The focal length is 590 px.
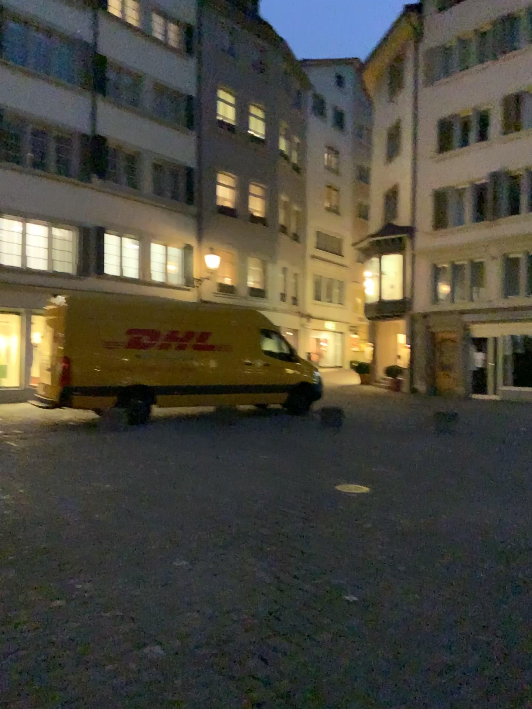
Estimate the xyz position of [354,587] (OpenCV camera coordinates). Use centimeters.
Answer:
(51, 137, 334)

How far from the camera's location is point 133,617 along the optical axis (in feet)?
9.64

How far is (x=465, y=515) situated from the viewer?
474 centimetres

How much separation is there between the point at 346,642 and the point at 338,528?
1734 mm

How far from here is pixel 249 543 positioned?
4105 millimetres

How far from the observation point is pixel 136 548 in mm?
3959

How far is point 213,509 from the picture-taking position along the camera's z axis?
16.1 feet

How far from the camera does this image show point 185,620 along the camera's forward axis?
2.91 metres

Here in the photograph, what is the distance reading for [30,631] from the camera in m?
2.79

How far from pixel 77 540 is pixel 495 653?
2.79 metres

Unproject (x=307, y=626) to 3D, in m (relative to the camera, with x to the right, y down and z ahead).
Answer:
(0.21, 1.36, 2.86)

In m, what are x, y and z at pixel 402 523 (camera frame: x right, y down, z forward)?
(1.06, 1.37, 4.54)

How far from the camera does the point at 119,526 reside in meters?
4.43

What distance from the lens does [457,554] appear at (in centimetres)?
386
